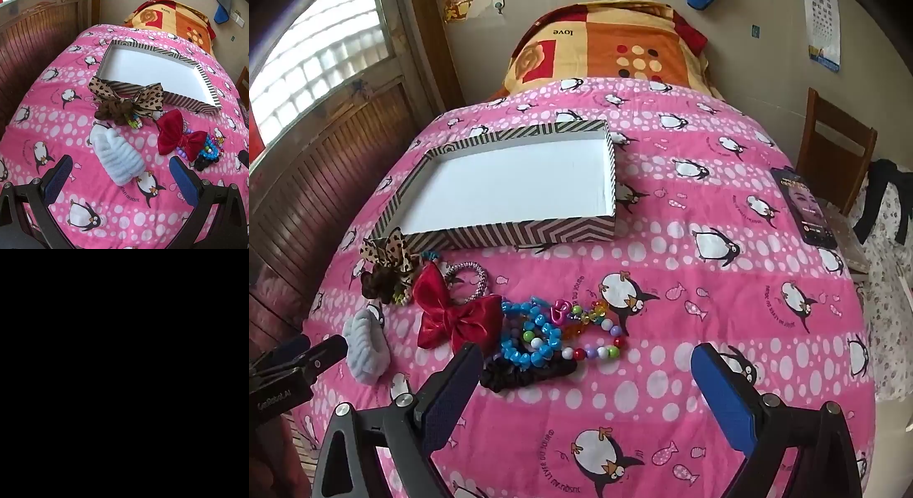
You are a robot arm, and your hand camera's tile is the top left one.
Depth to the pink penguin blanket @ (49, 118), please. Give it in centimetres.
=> 20.2
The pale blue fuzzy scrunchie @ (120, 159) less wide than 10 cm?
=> Yes
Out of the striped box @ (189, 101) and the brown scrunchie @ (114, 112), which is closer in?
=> brown scrunchie
